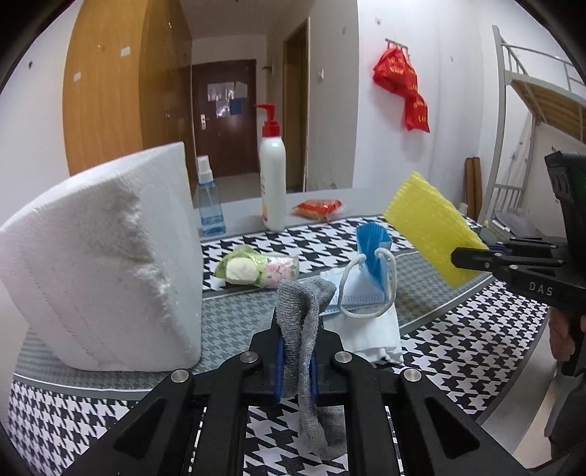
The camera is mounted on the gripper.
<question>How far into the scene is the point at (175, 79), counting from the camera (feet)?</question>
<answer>5.1</answer>
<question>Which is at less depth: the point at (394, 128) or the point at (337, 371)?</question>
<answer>point at (337, 371)</answer>
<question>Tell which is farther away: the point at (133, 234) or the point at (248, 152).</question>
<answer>point at (248, 152)</answer>
